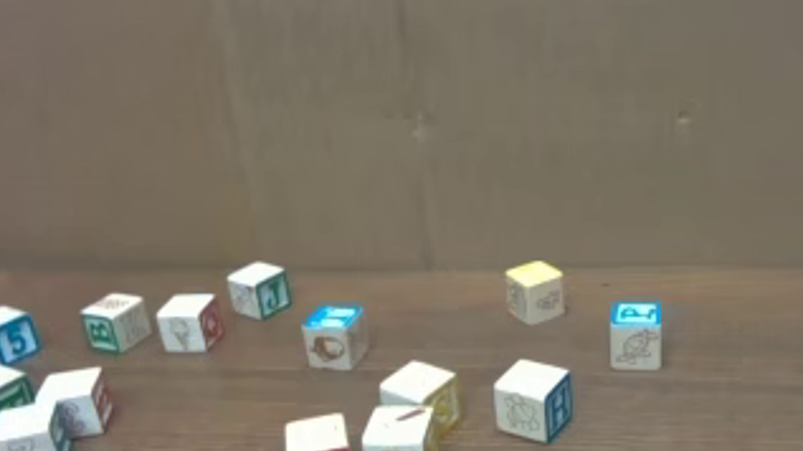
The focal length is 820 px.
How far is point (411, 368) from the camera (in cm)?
44.7
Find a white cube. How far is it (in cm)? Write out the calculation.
Pixel: (535, 383)
Endpoints: (495, 401), (571, 401)
Size in pixels = 571 − 495 = 76 px
Actual size ≈ 4.0 cm
Depth = focal length × actual size ÷ size in pixels = 820 × 4.0 ÷ 76 = 43.2 cm
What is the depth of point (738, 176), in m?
0.575
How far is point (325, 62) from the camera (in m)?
0.589
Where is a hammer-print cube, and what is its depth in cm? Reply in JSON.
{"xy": [6, 343], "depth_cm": 54.4}
